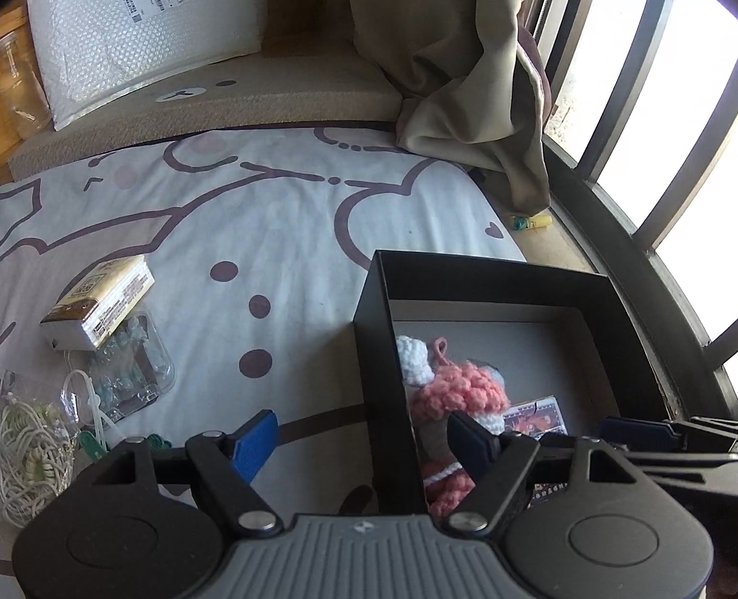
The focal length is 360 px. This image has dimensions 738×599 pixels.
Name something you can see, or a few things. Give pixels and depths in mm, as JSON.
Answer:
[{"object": "bed", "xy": [268, 215], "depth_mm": 296}]

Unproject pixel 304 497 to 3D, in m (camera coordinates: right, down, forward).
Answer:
(-0.035, 0.106, 0.169)

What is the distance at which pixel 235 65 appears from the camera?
17.59 inches

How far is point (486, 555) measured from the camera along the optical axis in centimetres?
4.6

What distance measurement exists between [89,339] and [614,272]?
0.482 m

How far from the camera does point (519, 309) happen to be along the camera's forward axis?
0.843 feet

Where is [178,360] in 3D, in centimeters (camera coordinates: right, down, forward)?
(-12.2, 3.7, 20.3)

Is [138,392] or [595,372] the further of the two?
[595,372]

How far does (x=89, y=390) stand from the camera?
15.1cm

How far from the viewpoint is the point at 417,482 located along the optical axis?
12.7cm

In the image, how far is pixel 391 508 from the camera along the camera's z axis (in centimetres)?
15.6

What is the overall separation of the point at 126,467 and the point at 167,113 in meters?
0.415

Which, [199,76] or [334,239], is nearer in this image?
[334,239]

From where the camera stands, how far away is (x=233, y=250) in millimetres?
265

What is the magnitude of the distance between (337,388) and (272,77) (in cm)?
42.8

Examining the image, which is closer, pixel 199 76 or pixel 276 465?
pixel 276 465

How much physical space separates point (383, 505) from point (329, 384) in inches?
3.15

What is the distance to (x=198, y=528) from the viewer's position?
0.164 feet
